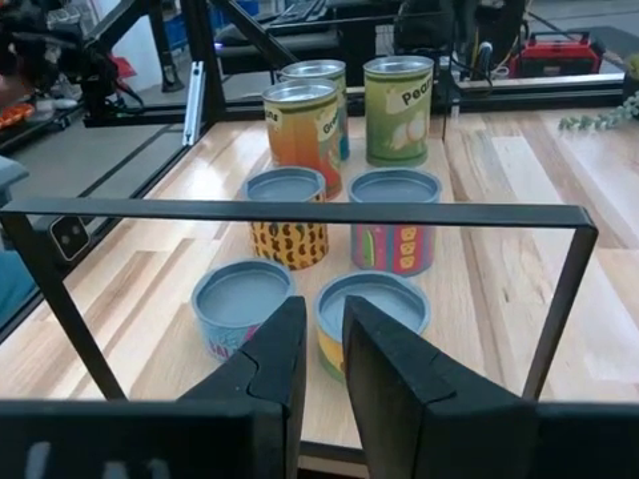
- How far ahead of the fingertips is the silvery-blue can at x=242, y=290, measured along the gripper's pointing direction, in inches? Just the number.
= 5.9
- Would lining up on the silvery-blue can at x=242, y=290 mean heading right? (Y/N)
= N
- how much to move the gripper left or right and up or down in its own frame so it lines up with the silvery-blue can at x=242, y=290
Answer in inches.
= left by 1.5, then down by 2.7
